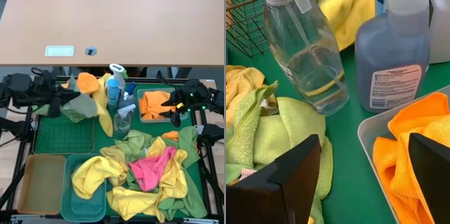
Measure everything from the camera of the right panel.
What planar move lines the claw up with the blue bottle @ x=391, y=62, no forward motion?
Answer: It needs 4.4 centimeters right and 2.6 centimeters up.
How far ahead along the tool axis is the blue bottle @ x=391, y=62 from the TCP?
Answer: The blue bottle @ x=391, y=62 is 14.1 centimeters ahead.
